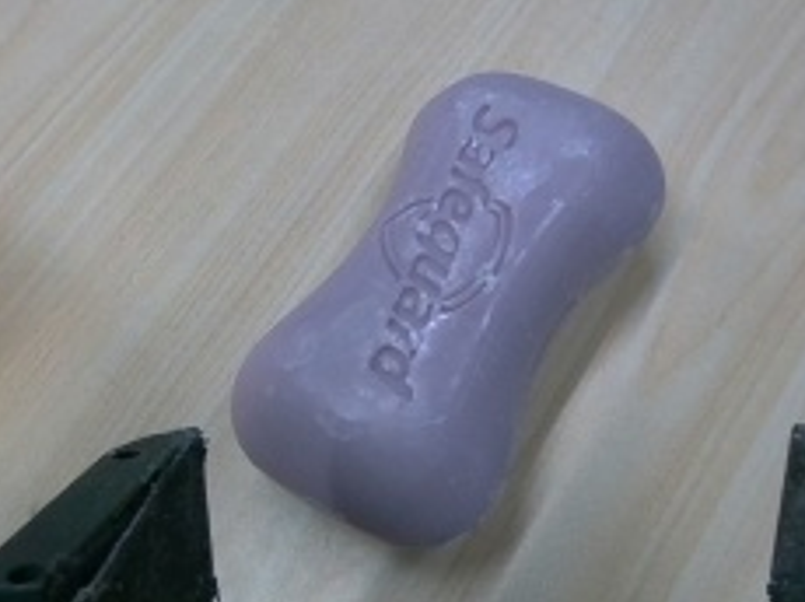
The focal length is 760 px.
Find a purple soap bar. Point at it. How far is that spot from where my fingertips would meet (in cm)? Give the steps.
Where the fingertips would meet: pixel (499, 463), depth ≈ 11.4 cm
Purple soap bar: pixel (386, 379), depth ≈ 12.1 cm
Forward = object depth − fingertip depth = 12.1 − 11.4 = 0.7 cm
Right of the fingertips ≈ -1.7 cm
Down from the fingertips ≈ -1.3 cm
Total distance = √(forward² + right² + down²) = √(0.7² + (-1.7)² + (-1.3)²) = 2.3 cm
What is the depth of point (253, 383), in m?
0.126
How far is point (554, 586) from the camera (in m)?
0.134
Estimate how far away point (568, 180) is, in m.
0.132
